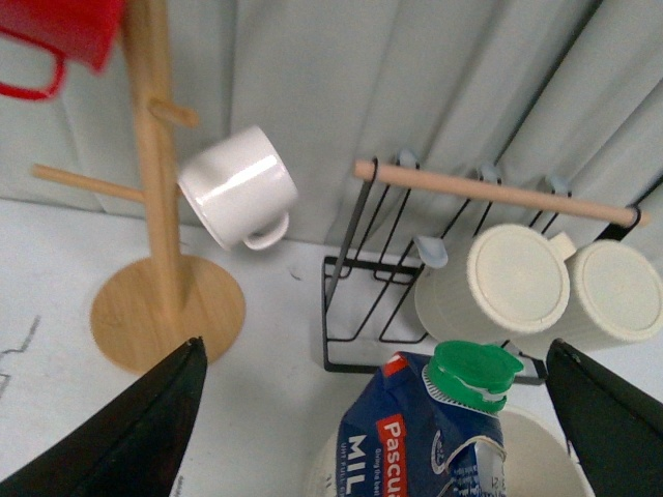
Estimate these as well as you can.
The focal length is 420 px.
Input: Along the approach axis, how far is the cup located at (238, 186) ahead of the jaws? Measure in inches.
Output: 7.1 inches
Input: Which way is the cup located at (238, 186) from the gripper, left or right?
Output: left
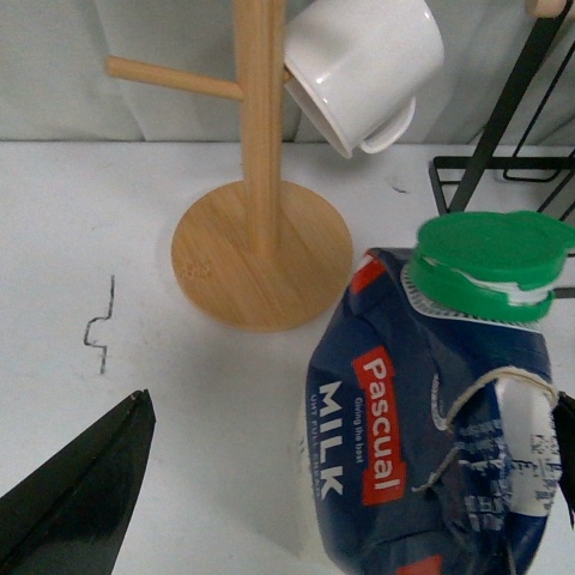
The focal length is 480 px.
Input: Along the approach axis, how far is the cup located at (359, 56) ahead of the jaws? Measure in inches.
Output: 6.5 inches
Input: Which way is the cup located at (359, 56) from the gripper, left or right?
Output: right
